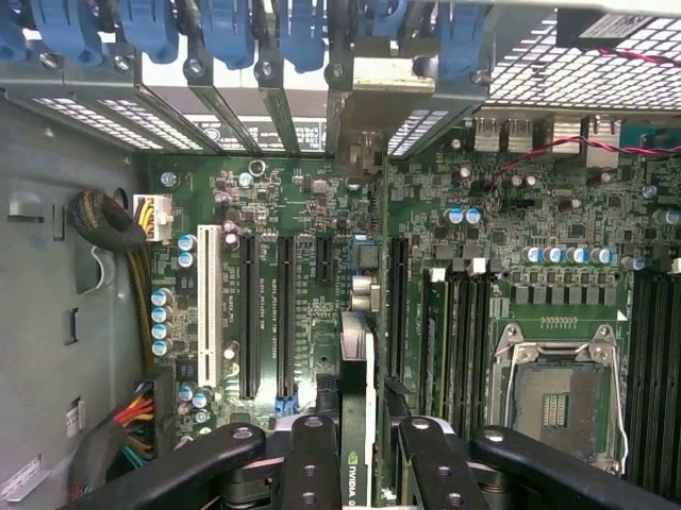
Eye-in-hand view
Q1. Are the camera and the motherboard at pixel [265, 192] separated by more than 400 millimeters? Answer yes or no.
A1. no

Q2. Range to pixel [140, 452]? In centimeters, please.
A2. It's 20.1 centimeters away.

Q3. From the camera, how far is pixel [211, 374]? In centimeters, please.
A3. Approximately 22.0 centimeters.

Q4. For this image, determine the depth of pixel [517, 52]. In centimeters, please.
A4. 13.6 centimeters.

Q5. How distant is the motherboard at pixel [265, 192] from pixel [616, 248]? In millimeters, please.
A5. I get 203 millimeters.

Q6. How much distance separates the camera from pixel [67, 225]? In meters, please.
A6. Its depth is about 0.167 meters.

